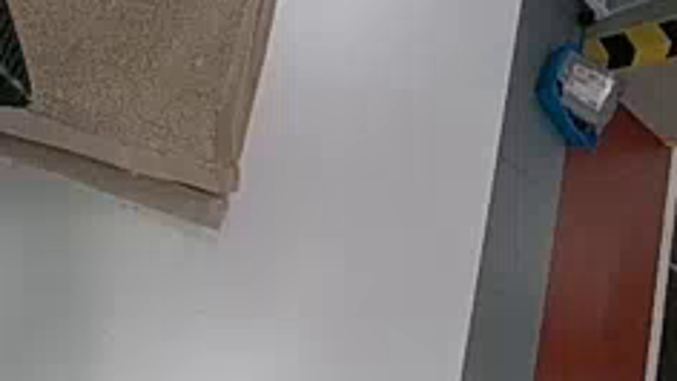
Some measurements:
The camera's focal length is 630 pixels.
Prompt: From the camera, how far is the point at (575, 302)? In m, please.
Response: Approximately 2.227 metres.

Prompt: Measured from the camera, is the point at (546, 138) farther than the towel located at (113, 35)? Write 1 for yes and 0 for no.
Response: 1

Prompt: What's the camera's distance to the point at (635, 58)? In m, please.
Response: Looks like 2.239 metres.

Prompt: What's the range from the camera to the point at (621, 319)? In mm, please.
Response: Roughly 2468 millimetres.

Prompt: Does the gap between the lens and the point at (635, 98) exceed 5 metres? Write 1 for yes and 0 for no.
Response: 0

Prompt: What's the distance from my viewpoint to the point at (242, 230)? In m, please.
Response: About 0.329 metres from the camera.

